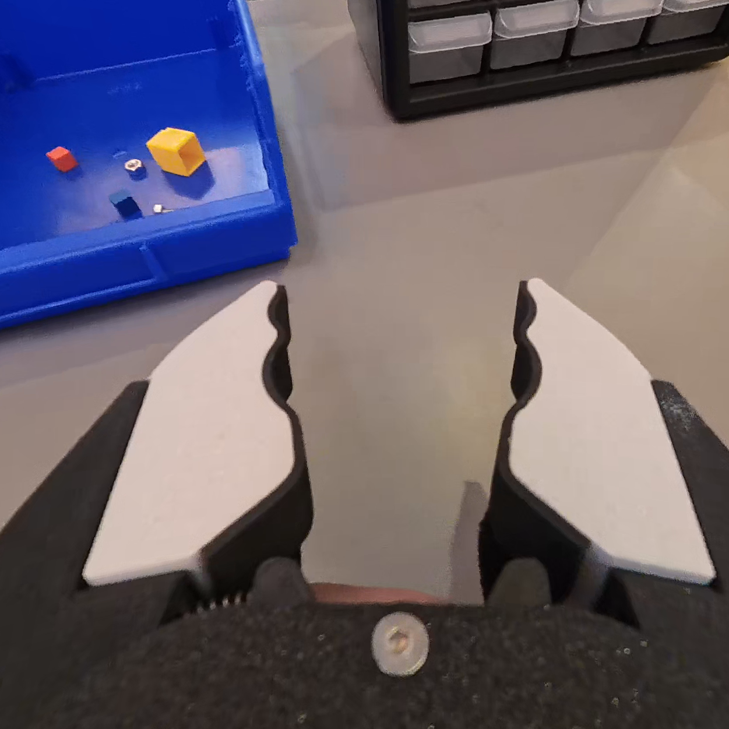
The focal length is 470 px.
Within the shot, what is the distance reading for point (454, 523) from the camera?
179 millimetres

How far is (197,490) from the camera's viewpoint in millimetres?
74

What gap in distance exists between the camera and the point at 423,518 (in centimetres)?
18.1

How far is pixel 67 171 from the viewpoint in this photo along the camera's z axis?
31.4 cm

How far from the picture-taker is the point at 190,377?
3.71 inches

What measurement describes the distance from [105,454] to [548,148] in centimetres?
30.2

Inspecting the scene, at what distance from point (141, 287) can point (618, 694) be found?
8.99 inches

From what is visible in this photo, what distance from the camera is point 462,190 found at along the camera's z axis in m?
0.271

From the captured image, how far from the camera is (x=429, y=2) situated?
0.257m

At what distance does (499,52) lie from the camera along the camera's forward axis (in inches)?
11.34

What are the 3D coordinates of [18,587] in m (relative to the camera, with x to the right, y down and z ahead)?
(-0.042, 0.027, 0.065)

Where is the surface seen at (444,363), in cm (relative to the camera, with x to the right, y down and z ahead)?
(3.8, -0.1, 21.3)

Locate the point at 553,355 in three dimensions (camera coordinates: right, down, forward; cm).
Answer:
(3.9, -0.2, 9.2)

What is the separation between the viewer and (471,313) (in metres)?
0.225
